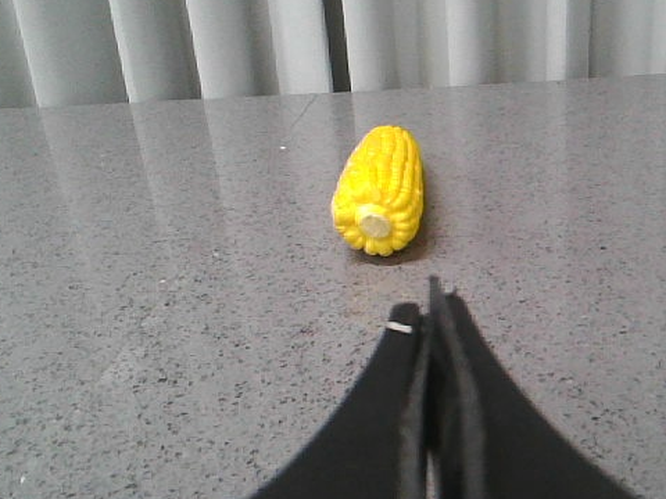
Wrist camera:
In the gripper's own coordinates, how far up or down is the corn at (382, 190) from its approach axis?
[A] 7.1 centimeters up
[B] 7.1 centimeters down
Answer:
B
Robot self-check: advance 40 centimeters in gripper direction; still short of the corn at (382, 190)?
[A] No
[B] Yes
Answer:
A
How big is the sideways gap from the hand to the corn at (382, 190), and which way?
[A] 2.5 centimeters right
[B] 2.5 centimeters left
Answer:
B
